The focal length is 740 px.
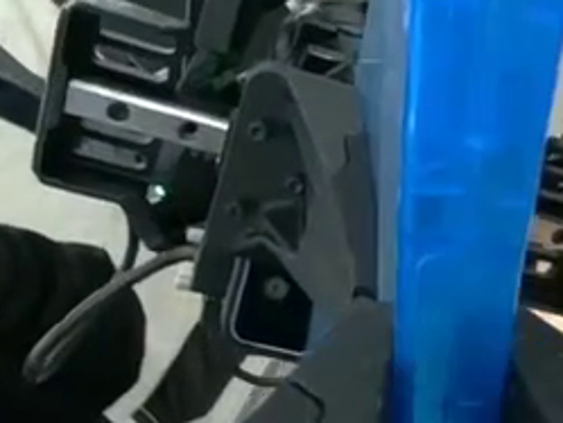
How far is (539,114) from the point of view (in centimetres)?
6.6

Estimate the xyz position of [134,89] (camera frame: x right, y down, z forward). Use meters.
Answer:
(-0.043, -0.036, 0.221)

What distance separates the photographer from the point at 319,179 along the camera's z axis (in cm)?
17.5

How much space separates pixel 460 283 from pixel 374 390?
0.01 metres

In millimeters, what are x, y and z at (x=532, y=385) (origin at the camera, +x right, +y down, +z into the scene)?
(26, 18, 73)

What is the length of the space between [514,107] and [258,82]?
130mm

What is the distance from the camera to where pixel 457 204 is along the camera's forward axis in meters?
0.07

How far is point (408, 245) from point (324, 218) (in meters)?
0.10

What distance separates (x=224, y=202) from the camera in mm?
206

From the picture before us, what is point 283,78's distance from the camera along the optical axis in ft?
0.62

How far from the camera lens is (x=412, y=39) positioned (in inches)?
2.62

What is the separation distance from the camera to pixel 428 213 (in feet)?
0.24

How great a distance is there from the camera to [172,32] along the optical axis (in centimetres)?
22.2

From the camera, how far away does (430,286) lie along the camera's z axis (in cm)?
7.5

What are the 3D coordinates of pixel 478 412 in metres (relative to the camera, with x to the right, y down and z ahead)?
(0.022, 0.023, 0.081)

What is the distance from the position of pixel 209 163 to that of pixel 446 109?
161 millimetres
